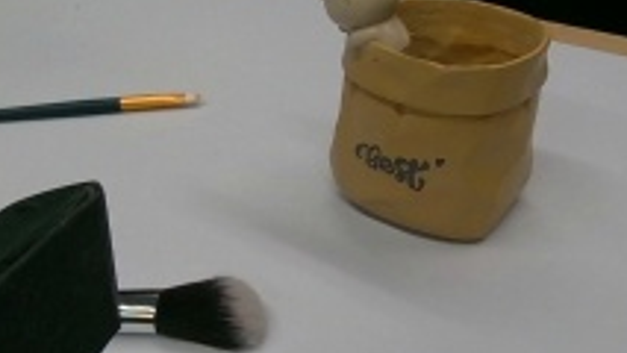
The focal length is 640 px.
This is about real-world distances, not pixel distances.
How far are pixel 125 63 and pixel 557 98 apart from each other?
27.0 centimetres

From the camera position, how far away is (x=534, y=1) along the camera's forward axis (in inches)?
71.32

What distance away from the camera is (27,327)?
0.071 metres

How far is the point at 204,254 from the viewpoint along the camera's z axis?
25.8 centimetres

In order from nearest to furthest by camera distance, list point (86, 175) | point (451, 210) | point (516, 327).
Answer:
point (516, 327), point (451, 210), point (86, 175)

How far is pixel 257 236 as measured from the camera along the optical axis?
266mm

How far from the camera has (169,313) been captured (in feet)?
0.705

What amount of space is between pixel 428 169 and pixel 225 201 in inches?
3.85

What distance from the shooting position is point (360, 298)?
23.1cm

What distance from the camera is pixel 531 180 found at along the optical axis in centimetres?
28.9

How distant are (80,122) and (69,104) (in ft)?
0.051

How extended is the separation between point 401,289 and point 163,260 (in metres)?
0.094

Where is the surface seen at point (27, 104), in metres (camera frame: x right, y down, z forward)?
(-0.161, -0.041, 0.378)

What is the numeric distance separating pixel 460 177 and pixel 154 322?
118 millimetres

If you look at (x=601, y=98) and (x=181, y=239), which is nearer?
(x=181, y=239)

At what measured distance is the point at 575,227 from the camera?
258 millimetres

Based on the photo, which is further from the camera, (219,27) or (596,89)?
(219,27)

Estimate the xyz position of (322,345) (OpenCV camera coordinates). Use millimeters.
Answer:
(3, 56, 214)

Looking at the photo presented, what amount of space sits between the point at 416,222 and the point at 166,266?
9.9 cm

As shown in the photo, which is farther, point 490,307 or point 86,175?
point 86,175

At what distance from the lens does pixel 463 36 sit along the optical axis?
0.269 meters

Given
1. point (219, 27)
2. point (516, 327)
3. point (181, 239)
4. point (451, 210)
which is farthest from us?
point (219, 27)

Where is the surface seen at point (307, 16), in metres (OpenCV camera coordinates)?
(-0.004, -0.122, 0.489)
